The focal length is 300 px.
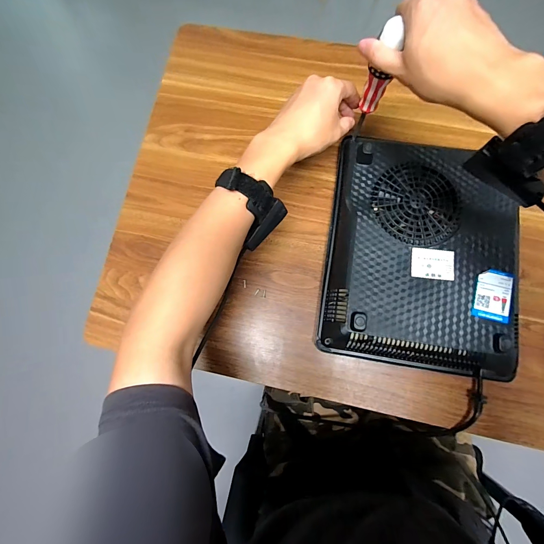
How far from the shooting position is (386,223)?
42.3cm

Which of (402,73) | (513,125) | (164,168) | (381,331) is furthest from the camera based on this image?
(164,168)

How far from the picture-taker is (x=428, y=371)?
427mm

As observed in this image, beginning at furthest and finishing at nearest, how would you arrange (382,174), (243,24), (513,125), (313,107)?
(243,24), (382,174), (313,107), (513,125)

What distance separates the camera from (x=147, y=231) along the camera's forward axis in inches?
19.27

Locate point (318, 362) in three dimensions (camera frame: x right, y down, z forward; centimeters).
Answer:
(6.9, 13.3, 43.8)

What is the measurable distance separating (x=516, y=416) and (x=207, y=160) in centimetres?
60.0

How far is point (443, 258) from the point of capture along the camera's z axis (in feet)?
1.326

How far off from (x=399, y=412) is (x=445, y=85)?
392mm

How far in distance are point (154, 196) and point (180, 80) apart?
22.1 cm

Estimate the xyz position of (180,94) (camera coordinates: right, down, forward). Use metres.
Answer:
(-0.160, -0.312, 0.524)

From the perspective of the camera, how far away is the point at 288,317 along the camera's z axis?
45.3cm

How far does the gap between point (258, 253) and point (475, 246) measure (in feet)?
0.993

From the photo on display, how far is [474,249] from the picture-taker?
1.324ft

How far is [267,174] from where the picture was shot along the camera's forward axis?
31.0 cm

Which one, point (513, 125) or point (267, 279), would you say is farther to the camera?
point (267, 279)

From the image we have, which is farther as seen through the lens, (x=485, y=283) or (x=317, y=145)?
(x=485, y=283)

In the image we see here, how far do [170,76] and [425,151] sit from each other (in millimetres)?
455

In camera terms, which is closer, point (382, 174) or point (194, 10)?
point (382, 174)

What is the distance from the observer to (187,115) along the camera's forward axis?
0.521 metres

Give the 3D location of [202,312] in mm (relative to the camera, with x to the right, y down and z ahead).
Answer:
(-66, 38, 284)

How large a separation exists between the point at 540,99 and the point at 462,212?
0.211 metres

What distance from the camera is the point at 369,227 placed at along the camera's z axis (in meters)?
0.417
